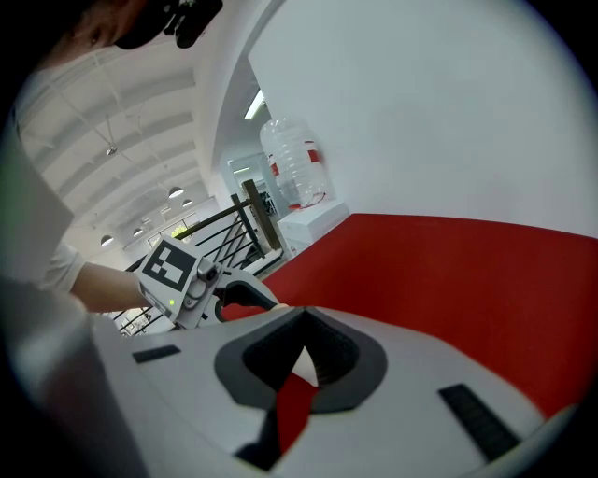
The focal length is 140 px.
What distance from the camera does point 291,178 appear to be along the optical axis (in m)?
0.633

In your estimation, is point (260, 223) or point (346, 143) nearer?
point (346, 143)

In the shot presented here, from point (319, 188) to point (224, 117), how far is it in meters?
1.942

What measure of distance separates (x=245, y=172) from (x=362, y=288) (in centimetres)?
537.7

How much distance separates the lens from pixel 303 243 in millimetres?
693

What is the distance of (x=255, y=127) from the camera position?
12.420 ft

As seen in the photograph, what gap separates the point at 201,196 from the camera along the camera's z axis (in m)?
4.702

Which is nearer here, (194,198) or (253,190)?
(253,190)

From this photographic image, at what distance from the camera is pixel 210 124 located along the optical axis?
5.677 ft

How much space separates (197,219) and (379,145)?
589.0cm

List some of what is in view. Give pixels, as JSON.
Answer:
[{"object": "large water bottle", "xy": [293, 164]}]

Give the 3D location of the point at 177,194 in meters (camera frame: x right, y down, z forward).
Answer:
(-4.425, -1.546, 4.000)

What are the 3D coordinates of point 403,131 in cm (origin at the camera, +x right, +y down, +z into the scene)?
(35.5, -36.8, 35.2)

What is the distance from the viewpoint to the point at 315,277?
0.402m

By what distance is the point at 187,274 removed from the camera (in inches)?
5.32

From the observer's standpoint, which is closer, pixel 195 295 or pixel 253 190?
pixel 195 295

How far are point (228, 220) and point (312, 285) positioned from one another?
96.06 inches

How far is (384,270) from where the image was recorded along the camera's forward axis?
1.061 feet
